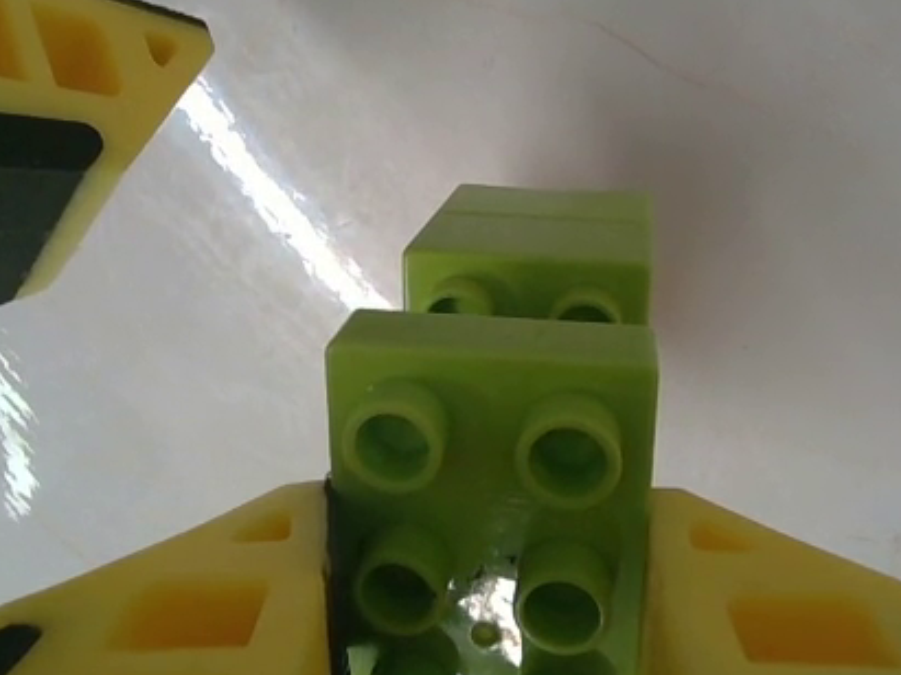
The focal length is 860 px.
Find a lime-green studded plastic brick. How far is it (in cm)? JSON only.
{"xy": [509, 253], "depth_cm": 11.3}
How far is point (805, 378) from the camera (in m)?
0.183
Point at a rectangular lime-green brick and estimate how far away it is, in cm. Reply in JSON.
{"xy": [489, 435], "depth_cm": 8.3}
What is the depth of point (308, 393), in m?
0.206
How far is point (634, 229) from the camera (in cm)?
12.2
